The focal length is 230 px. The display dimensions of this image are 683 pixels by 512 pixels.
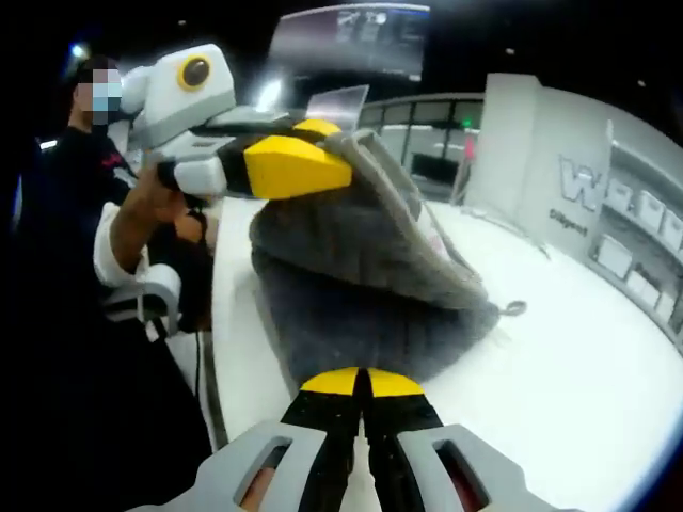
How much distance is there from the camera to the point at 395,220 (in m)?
0.096

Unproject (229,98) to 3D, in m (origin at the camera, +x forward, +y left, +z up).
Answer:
(0.112, 0.090, 0.120)

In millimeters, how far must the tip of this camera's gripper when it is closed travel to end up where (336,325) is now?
30

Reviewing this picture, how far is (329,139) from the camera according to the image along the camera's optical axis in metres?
0.085

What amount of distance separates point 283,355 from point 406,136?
4854mm

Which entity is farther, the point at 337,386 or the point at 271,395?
the point at 271,395

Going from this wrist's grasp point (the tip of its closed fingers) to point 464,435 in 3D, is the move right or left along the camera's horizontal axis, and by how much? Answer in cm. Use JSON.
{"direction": "right", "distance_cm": 2.4}

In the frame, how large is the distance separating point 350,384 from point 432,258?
0.071 metres

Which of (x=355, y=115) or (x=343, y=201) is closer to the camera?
(x=343, y=201)

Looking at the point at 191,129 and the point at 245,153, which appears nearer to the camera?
the point at 245,153

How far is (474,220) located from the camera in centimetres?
77.7

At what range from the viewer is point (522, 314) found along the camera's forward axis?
22.7cm

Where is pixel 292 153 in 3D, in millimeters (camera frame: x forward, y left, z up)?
(80, 24, 44)

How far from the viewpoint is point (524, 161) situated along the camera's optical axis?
1947 mm

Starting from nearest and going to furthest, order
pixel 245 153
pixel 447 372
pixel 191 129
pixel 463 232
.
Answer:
pixel 245 153 → pixel 191 129 → pixel 447 372 → pixel 463 232

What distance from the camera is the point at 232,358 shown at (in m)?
0.126

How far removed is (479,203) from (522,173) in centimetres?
75.1

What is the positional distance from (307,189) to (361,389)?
0.095 metres

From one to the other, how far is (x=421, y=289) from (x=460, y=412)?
0.089 meters

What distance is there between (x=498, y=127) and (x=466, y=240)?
288.7 centimetres

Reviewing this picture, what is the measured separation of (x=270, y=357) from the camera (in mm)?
135

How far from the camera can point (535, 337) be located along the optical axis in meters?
0.184

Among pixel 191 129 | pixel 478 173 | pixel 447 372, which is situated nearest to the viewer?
pixel 191 129

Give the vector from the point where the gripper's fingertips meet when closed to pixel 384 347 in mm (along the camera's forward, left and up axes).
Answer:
(4, -8, 4)

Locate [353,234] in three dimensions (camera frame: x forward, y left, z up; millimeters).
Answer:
(111, 0, 15)

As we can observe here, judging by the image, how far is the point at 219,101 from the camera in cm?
10.6

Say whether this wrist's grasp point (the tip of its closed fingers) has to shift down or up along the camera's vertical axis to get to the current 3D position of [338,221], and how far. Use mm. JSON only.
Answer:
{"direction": "up", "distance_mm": 76}
